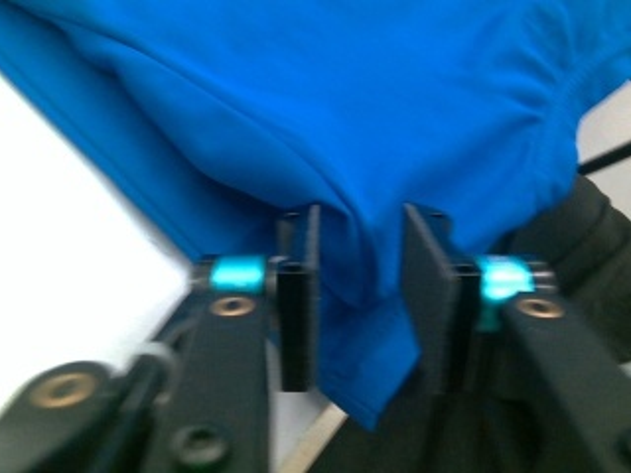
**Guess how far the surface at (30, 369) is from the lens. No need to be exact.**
The depth is 11 cm.

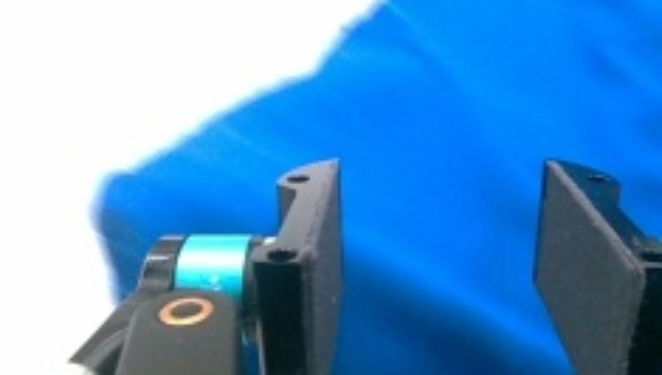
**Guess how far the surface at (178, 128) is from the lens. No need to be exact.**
The depth is 20 cm.

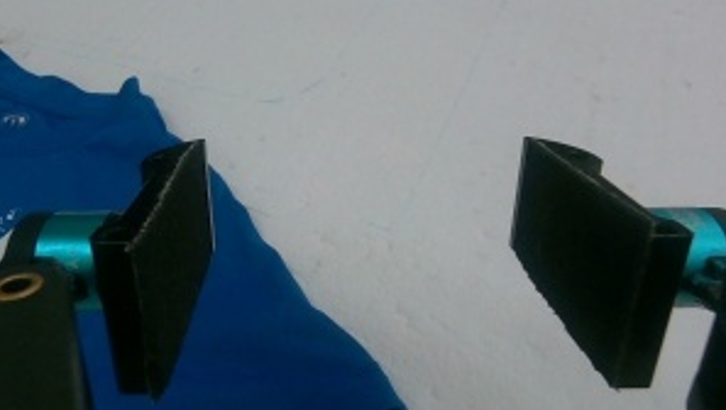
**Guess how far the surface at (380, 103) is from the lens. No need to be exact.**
The depth is 27 cm.

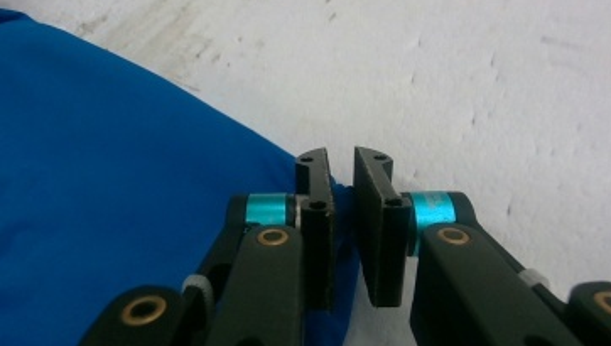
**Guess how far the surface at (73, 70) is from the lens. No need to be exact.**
The depth is 18 cm.

